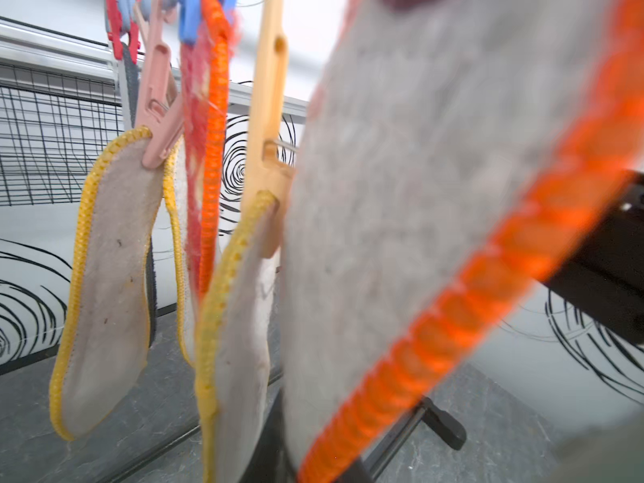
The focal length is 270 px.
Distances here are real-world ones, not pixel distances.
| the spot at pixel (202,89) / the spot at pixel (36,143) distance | 40.9 centimeters |
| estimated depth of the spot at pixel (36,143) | 32.0 centimeters |
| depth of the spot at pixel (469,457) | 43.8 centimeters |
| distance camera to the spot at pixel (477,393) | 55.0 centimeters |
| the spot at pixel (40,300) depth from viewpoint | 39.3 centimeters |
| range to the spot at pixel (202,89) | 8.5 centimeters |
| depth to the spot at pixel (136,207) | 13.3 centimeters |
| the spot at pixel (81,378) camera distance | 13.7 centimeters |
